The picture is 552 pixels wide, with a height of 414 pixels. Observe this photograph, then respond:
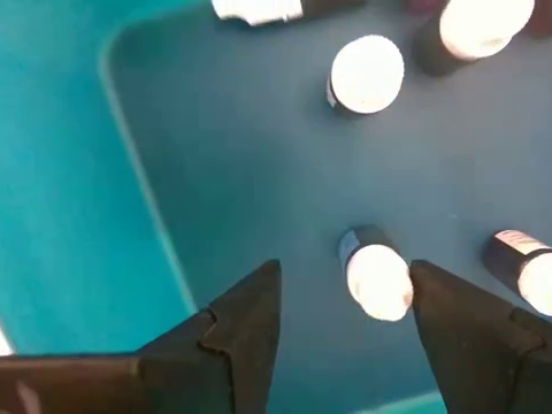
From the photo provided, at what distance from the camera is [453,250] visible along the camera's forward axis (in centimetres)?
13.7

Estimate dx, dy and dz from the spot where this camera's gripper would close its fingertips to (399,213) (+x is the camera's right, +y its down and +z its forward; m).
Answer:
(0.025, -0.017, 0.028)

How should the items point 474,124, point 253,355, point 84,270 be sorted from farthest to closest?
point 474,124, point 84,270, point 253,355

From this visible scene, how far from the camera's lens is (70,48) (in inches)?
4.53

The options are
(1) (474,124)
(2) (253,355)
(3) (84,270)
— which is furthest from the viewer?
(1) (474,124)

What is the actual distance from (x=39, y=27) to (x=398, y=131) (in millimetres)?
110

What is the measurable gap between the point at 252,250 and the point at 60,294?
2.58 inches

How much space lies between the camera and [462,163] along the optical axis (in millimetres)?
130

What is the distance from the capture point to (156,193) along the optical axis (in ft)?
0.463

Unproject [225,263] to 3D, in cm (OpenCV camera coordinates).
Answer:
(-1.9, 2.2, 14.5)

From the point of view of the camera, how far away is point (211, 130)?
135 mm

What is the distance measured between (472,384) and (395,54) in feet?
0.240

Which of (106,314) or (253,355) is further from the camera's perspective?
(106,314)

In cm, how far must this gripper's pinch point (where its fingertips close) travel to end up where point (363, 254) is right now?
0.8

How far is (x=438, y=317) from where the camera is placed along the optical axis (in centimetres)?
8.4

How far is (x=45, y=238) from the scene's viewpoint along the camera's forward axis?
0.094 m

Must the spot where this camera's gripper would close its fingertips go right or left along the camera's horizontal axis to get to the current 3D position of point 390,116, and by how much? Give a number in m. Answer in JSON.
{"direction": "right", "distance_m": 0.020}

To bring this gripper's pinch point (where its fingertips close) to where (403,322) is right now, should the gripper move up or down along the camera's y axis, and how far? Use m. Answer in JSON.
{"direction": "down", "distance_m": 0.027}

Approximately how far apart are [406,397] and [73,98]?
0.541 feet

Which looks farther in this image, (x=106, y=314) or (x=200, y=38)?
(x=200, y=38)

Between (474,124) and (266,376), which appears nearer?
(266,376)

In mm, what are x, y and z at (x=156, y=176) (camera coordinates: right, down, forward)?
(-43, -11, 140)

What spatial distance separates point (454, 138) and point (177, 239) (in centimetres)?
10.8

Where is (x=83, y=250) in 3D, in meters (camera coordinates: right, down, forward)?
(-0.051, 0.012, 0.104)

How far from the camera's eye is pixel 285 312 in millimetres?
148

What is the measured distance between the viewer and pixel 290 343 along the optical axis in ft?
0.496
